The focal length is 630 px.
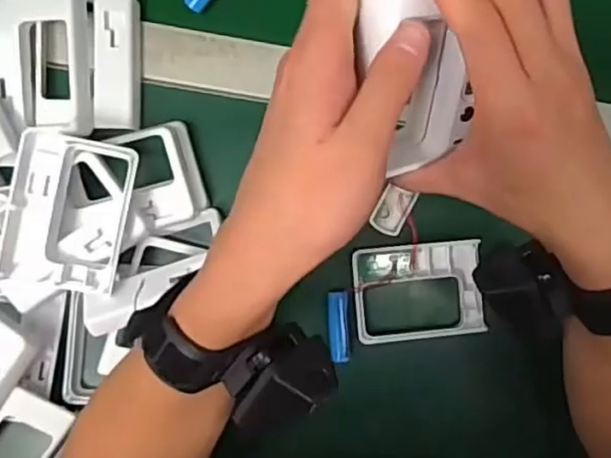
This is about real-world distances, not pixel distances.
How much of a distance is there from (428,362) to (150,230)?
0.230 m

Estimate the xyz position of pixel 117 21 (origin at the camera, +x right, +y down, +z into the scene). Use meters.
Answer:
(-0.126, -0.141, 0.446)

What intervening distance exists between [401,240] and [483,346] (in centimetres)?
10.9

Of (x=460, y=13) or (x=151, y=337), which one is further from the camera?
(x=151, y=337)

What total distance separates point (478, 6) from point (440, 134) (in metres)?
0.081

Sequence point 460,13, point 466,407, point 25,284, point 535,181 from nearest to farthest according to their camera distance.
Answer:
point 460,13, point 535,181, point 25,284, point 466,407

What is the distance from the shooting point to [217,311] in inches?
11.15

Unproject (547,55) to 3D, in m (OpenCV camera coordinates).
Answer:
(0.099, -0.071, 0.247)

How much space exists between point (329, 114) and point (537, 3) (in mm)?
96

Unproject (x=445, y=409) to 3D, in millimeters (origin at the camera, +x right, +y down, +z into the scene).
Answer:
(110, 141, 486)

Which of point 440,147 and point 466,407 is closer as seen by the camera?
point 440,147

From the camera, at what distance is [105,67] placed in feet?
1.461

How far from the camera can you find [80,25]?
1.419ft

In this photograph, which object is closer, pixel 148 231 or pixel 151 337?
pixel 151 337

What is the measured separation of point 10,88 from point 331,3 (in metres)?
0.289

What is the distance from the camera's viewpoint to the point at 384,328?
461 millimetres

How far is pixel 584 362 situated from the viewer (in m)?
0.362

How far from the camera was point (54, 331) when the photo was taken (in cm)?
44.9

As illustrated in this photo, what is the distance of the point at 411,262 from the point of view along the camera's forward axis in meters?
0.447

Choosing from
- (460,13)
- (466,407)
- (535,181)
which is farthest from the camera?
(466,407)

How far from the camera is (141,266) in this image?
442mm

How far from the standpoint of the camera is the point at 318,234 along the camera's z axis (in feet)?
0.828

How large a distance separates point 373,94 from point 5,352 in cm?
30.9
